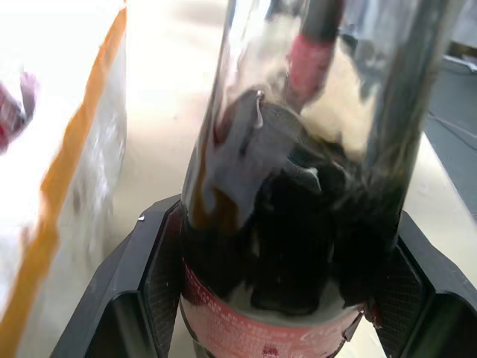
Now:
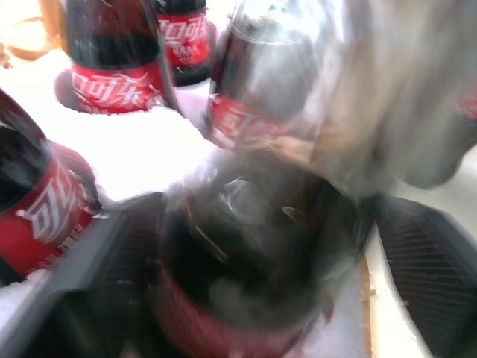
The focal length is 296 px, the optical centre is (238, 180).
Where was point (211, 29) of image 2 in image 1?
out of view
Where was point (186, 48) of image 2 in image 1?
out of view
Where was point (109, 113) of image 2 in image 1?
out of view
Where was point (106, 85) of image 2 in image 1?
out of view
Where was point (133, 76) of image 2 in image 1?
out of view
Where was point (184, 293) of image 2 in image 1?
moved
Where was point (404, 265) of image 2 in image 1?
on the gripper
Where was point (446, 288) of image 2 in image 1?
on the gripper
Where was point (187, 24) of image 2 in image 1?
out of view
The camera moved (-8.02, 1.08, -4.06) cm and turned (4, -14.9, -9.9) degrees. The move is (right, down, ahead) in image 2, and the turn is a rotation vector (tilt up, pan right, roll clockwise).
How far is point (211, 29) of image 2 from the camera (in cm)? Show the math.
Match in image 1: out of view, so can't triangulate
Depth by eye ≈ 21.2 cm
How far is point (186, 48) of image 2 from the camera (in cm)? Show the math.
Match in image 1: out of view, so can't triangulate
Depth by eye ≈ 20.1 cm
